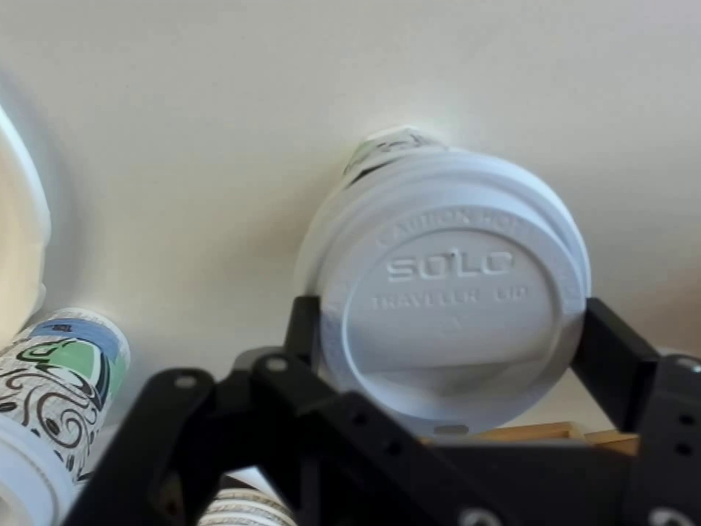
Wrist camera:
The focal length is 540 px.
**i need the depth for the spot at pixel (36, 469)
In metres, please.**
About 0.222 metres

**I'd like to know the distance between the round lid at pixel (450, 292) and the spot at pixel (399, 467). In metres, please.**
About 0.079 metres

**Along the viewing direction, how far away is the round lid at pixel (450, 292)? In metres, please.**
About 0.154 metres

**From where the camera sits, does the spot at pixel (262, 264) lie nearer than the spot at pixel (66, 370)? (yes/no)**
No

